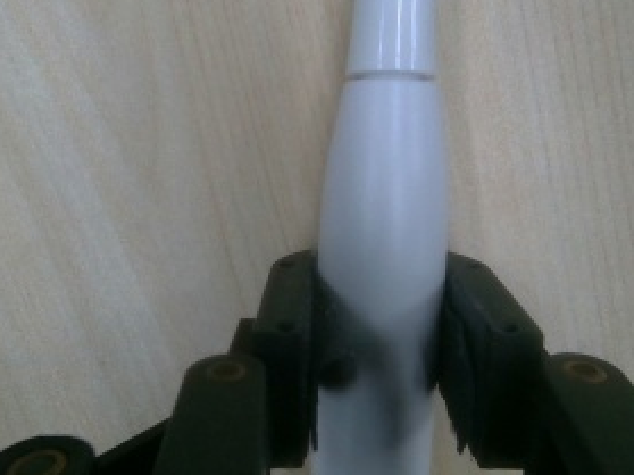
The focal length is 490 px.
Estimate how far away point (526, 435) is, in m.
0.074
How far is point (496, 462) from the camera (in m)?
0.077
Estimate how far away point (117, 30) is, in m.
0.095
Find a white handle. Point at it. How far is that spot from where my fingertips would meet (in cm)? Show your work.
Where the fingertips would meet: pixel (367, 294), depth ~ 11.2 cm
White handle: pixel (382, 212), depth ~ 7.9 cm
Ahead = object depth - fingertip depth = 7.9 - 11.2 = -3.3 cm
Right of the fingertips ~ 0.0 cm
Down from the fingertips ~ -1.6 cm
Total distance = sqrt(ahead**2 + right**2 + down**2) = sqrt((-3.3)**2 + 0.0**2 + (-1.6)**2) = 3.7 cm
